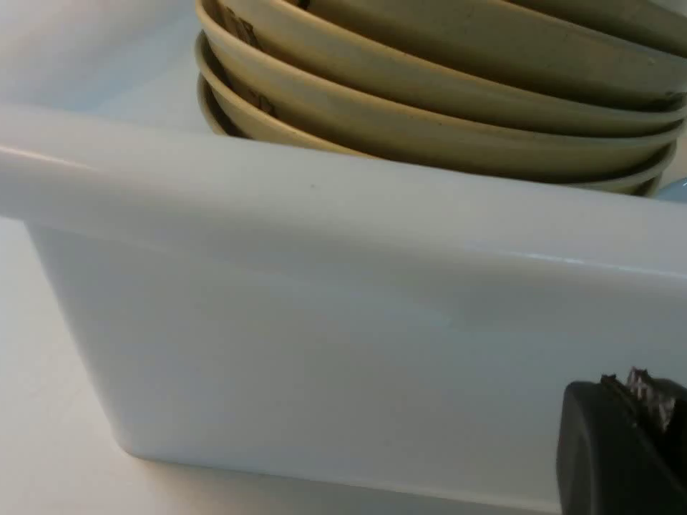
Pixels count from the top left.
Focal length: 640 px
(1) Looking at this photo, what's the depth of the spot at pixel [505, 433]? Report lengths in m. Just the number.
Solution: 0.181
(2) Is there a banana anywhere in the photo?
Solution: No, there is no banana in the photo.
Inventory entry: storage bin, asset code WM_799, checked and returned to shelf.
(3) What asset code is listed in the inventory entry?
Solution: The code is WM_799.
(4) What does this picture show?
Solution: It shows a close-up of a white bin with stacked yellowish-tan bowls in it and part of a dark gripper at the lower right.
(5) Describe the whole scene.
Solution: A white, smooth-sided bin with a wide rim sits on a pale surface and fills most of the view. A stack of tan or olive-yellow bowls rises above its rim, with a bit of something light blue at the right. Part of a dark gripper shows in the lower right corner.
